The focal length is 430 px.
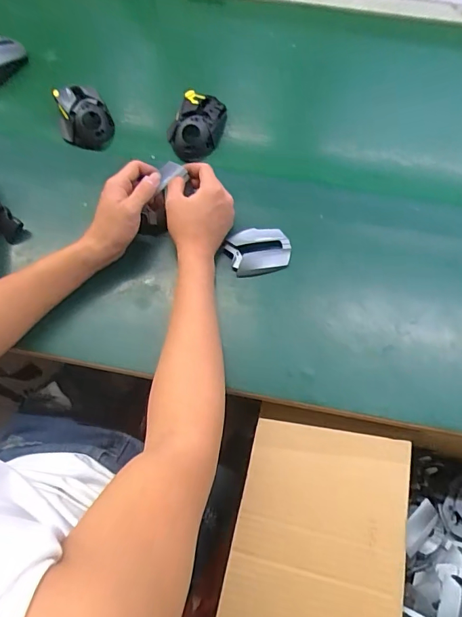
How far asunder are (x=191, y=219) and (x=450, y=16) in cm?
60.6

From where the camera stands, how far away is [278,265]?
53.8 centimetres

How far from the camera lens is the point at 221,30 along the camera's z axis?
0.74 meters

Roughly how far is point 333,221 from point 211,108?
240 millimetres

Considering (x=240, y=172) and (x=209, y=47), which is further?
(x=209, y=47)

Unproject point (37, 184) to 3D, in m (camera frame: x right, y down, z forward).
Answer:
(-0.260, -0.166, 0.573)

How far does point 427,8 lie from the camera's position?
2.393ft

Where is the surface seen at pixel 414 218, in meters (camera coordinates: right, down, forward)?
(0.246, -0.120, 0.572)

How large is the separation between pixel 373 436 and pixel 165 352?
0.860 ft

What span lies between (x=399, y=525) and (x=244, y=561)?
6.56 inches

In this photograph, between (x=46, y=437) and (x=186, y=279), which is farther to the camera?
(x=46, y=437)

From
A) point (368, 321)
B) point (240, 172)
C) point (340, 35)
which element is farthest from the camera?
point (340, 35)

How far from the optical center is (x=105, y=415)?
23.47 inches

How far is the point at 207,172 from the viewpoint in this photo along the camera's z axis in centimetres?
52.0

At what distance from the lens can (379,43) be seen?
704mm

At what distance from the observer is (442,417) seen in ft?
1.58

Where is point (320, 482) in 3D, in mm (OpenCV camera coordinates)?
(100, 194, 477)

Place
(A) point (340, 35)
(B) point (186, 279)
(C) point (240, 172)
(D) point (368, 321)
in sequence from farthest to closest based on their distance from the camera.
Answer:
(A) point (340, 35), (C) point (240, 172), (D) point (368, 321), (B) point (186, 279)

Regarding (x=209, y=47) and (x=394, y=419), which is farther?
(x=209, y=47)

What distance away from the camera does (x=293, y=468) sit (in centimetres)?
48.5

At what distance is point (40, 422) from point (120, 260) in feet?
0.81

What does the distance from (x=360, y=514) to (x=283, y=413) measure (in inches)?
5.21

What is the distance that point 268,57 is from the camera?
2.438 ft
